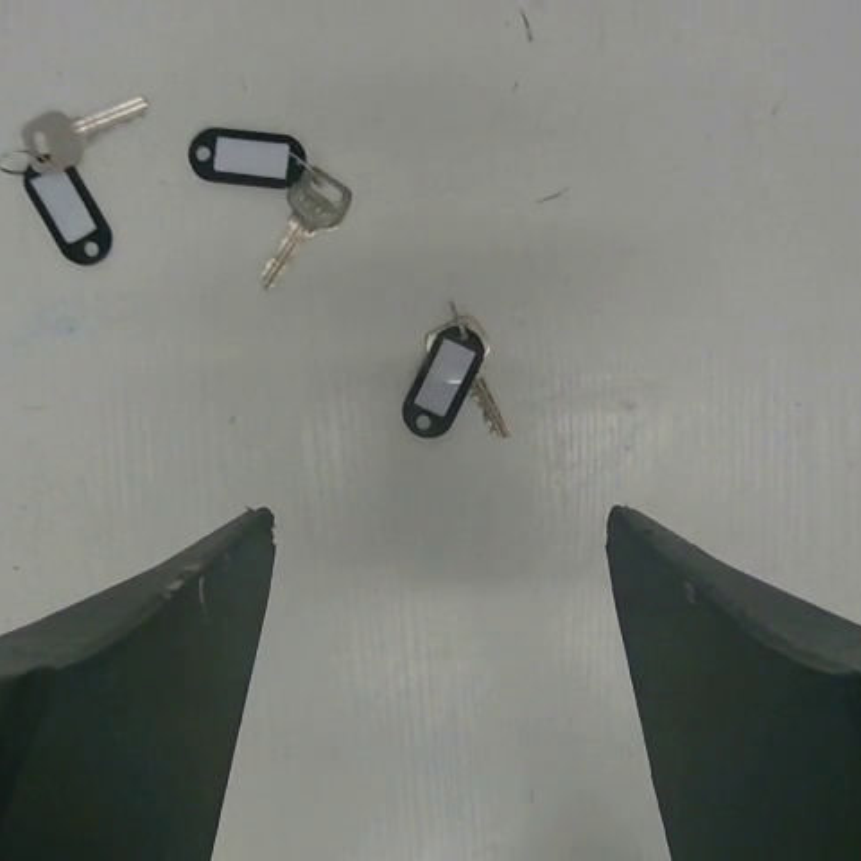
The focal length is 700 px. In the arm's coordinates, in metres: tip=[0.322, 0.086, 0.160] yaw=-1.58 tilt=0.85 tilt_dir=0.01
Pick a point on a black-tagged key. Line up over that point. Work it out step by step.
Black-tagged key: pixel (230, 156)
Going straight down, the gripper lands at: (450, 470)
Error right in the image ~ -0.089 m
Error up in the image ~ 0.128 m
Image right, in the arm's axes = (cos(yaw), sin(yaw)) = (cos(-1.58), sin(-1.58)) = (-0.009, -1.000)
Image up, in the arm's axes = (-sin(yaw), cos(yaw)) = (1.000, -0.009)
Move = error right * image right + error up * image up = -0.089 * (-0.009, -1.000) + 0.128 * (1.000, -0.009) = (0.129, 0.088) m
Goal = tip + move = (0.322, 0.086) + (0.129, 0.088) = (0.451, 0.174) m
Distance to move = sqrt(0.129**2 + 0.088**2) = 0.156 m
Lined up before moving (within 0.02 m)? 0.156 >= 0.02, so no
